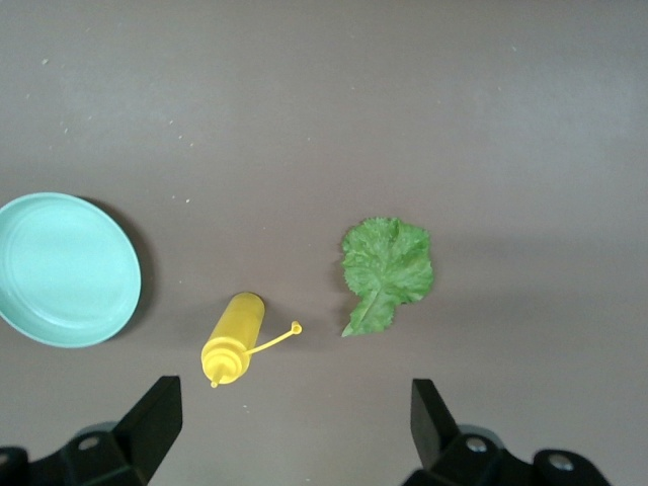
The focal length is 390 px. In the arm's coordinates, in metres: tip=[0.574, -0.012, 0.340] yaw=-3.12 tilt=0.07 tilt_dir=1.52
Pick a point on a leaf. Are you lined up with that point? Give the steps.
Leaf: pixel (388, 267)
Spot straight below the gripper: (316, 241)
Offset right in the picture ≈ 0.089 m
Offset up in the picture ≈ -0.034 m
Picture right, in the arm's axes = (cos(yaw), sin(yaw)) = (cos(-3.12), sin(-3.12)) = (-1.000, -0.022)
Picture up, in the arm's axes = (-sin(yaw), cos(yaw)) = (0.022, -1.000)
Move = offset right * picture right + offset up * picture up = 0.089 * (-1.000, -0.022) + (-0.034) * (0.022, -1.000) = (-0.090, 0.032) m
Goal = tip + move = (0.574, -0.012) + (-0.090, 0.032) = (0.484, 0.020) m
Length of the move = sqrt((-0.090)^2 + 0.032^2) = 0.096 m
Lined up (within 0.02 m)? 0.096 >= 0.02, so no
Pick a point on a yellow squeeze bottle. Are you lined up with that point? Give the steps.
Yellow squeeze bottle: pixel (226, 353)
Spot straight below the gripper: (316, 241)
Offset right in the picture ≈ -0.085 m
Offset up in the picture ≈ -0.081 m
Picture right, in the arm's axes = (cos(yaw), sin(yaw)) = (cos(-3.12), sin(-3.12)) = (-1.000, -0.022)
Picture up, in the arm's axes = (-sin(yaw), cos(yaw)) = (0.022, -1.000)
Move = offset right * picture right + offset up * picture up = -0.085 * (-1.000, -0.022) + (-0.081) * (0.022, -1.000) = (0.083, 0.083) m
Goal = tip + move = (0.574, -0.012) + (0.083, 0.083) = (0.657, 0.071) m
Length of the move = sqrt(0.083^2 + 0.083^2) = 0.117 m
Lined up (within 0.02 m)? 0.117 >= 0.02, so no
